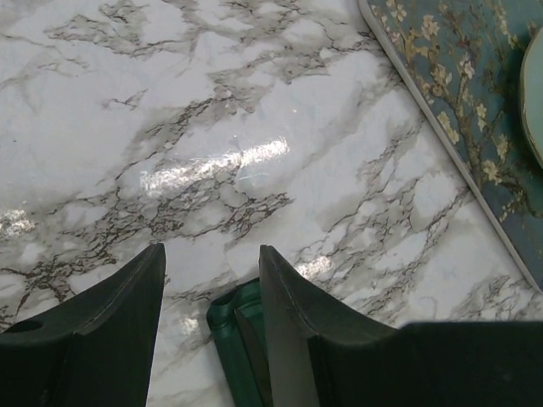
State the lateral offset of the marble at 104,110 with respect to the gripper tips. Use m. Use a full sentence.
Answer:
The left/right gap between the gripper fingers and the marble at 104,110 measures 0.080 metres to the left.
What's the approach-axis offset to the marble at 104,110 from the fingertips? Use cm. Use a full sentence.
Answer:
The marble at 104,110 lies ahead of the gripper tips, along the gripper axis, by 14.5 centimetres.
